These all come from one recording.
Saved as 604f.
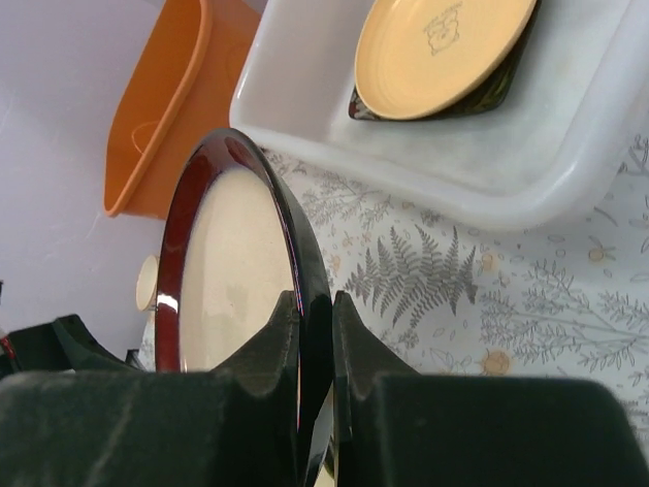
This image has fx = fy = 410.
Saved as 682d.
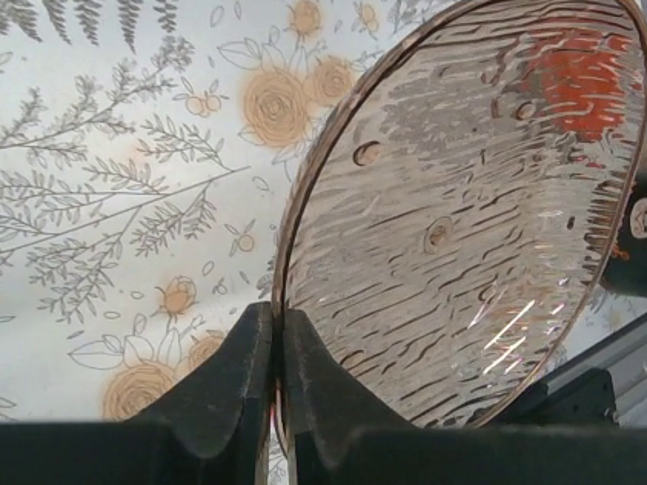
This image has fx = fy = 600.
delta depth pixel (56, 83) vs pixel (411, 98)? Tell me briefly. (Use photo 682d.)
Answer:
115 mm behind.
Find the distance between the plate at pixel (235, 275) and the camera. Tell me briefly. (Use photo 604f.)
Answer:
Approximately 212 mm.
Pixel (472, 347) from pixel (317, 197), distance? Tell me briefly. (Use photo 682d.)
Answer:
I get 100 mm.
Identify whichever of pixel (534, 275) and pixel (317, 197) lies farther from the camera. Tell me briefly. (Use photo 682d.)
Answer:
It's pixel (534, 275).
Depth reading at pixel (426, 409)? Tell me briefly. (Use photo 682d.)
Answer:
Maybe 211 mm.
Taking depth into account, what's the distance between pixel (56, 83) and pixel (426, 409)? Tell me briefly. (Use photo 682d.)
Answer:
About 215 mm.
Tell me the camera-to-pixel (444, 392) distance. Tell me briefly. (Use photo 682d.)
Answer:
215 mm from the camera.
